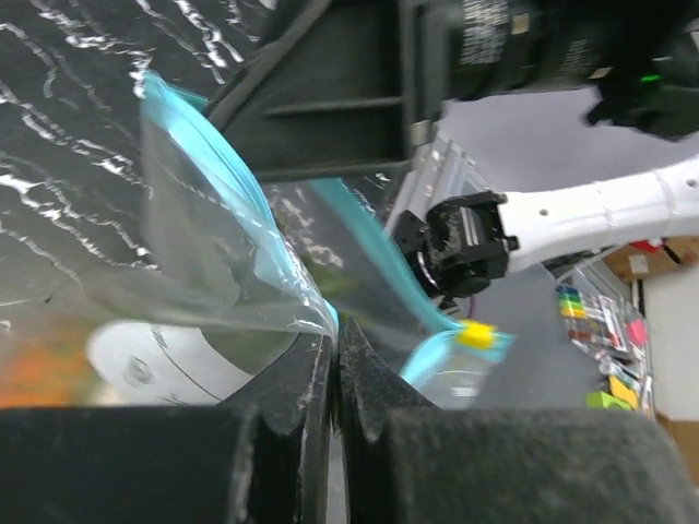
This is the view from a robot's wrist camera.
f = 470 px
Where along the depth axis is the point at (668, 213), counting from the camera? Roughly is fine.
40 cm
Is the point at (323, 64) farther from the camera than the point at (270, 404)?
yep
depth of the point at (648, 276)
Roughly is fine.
278 cm
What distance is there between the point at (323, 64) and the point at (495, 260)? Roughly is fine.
30 cm
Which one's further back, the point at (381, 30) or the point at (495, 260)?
the point at (495, 260)
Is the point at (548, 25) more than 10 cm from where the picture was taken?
yep
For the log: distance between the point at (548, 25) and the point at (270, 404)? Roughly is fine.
20 cm
